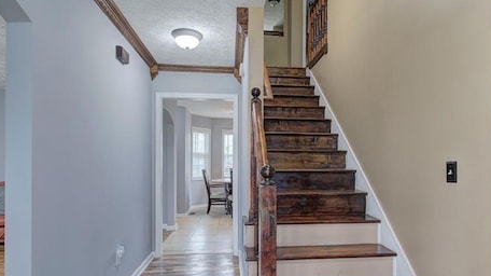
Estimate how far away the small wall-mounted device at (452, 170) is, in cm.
156.9
